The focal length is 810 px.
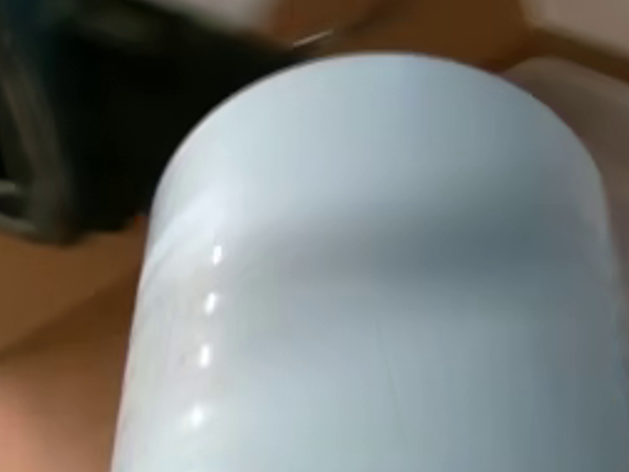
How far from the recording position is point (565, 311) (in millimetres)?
86

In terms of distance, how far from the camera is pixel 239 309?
0.281 ft

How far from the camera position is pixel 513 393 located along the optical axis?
0.08 metres

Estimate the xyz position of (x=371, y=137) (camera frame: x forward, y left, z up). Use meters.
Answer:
(0.093, -0.007, 0.011)

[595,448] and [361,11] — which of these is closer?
[595,448]

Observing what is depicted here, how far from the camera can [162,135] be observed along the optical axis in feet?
0.79

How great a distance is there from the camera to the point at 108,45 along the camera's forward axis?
225 millimetres

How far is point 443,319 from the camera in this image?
8.1 cm

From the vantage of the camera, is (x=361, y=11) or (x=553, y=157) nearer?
(x=553, y=157)

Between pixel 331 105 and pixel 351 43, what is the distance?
89.5cm

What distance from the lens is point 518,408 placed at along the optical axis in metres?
0.08

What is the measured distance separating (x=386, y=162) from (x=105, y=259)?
90.2 cm

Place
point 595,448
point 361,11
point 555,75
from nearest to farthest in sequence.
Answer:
1. point 595,448
2. point 555,75
3. point 361,11

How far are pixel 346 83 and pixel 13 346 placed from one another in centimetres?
93.8

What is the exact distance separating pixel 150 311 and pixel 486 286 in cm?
4.0

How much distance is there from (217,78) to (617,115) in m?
0.56

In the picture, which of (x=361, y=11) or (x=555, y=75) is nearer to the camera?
(x=555, y=75)

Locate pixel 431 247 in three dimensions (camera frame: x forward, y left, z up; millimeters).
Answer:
(85, -13, -1)

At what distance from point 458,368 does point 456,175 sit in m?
0.02

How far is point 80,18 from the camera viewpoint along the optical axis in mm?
221

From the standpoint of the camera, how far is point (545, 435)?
3.02 inches

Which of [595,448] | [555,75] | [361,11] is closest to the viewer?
[595,448]

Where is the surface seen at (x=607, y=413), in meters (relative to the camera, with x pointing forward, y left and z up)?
(0.082, -0.031, -0.019)
